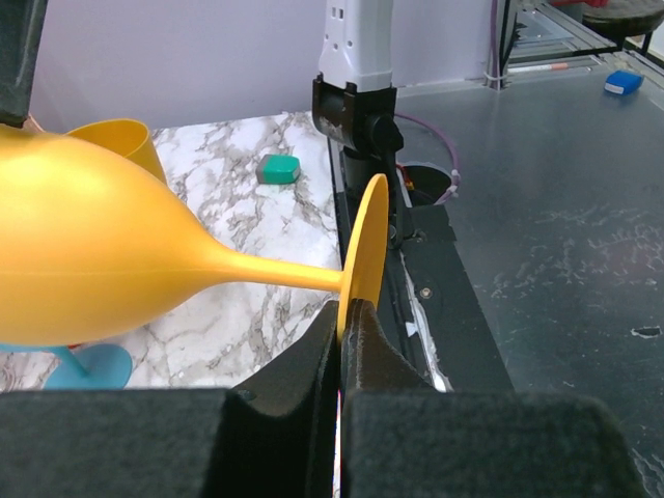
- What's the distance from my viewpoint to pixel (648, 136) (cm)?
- 59.7cm.
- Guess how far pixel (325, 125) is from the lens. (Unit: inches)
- 19.1in.
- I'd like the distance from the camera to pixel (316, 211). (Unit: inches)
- That's 21.9in.
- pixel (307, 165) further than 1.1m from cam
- No
